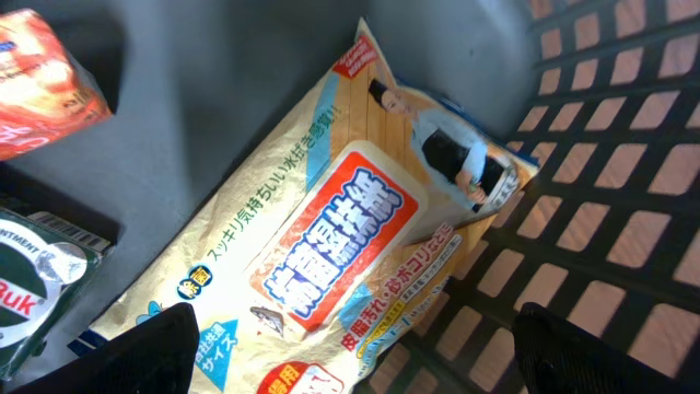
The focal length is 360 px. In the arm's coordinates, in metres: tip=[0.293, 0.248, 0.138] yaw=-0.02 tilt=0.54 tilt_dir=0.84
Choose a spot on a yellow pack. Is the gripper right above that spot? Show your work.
Yellow pack: at (310, 262)
Spot straight below the gripper: (290, 259)
Offset right in the image ≈ 0.009 m
Offset up in the image ≈ -0.002 m
Image right, in the arm's axes = (cos(yaw), sin(yaw)) = (cos(-0.02), sin(-0.02)) = (1.000, -0.020)
Image up, in the arm's axes = (-sin(yaw), cos(yaw)) = (0.020, 1.000)
Move = offset right * image right + offset up * image up = 0.009 * (1.000, -0.020) + (-0.002) * (0.020, 1.000) = (0.009, -0.002) m
Target = tip + move = (0.293, 0.248) + (0.009, -0.002) = (0.302, 0.246) m
Distance to move = sqrt(0.009^2 + (-0.002)^2) = 0.009 m
Lined up (within 0.02 m)? 0.009 < 0.02, so yes
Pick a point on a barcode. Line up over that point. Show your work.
Barcode: at (83, 236)
Spot straight below the gripper: (290, 259)
Offset right in the image ≈ -0.091 m
Offset up in the image ≈ 0.010 m
Image right, in the arm's axes = (cos(yaw), sin(yaw)) = (cos(-0.02), sin(-0.02)) = (1.000, -0.020)
Image up, in the arm's axes = (-sin(yaw), cos(yaw)) = (0.020, 1.000)
Move = offset right * image right + offset up * image up = -0.091 * (1.000, -0.020) + 0.010 * (0.020, 1.000) = (-0.091, 0.012) m
Target = tip + move = (0.293, 0.248) + (-0.091, 0.012) = (0.202, 0.260) m
Distance to move = sqrt((-0.091)^2 + 0.012^2) = 0.092 m
Already lined up (within 0.02 m)? 0.092 >= 0.02, so no
